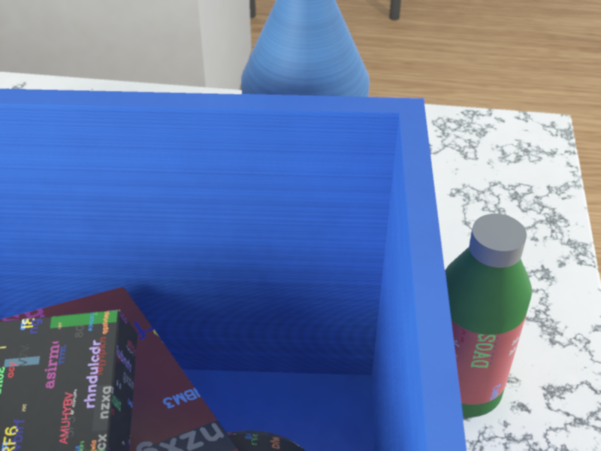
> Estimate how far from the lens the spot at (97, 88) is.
Depth: 811 mm.
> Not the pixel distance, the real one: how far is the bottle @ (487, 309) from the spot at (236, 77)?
Somewhere around 1518 mm.
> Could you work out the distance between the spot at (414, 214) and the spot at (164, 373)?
The distance is about 165 mm.
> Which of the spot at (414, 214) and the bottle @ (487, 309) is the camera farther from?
My answer is the bottle @ (487, 309).
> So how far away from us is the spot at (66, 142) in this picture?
About 435 mm.
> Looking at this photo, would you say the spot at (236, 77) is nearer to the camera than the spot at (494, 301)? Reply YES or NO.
NO
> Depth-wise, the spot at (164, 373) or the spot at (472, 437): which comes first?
The spot at (164, 373) is the nearer one.
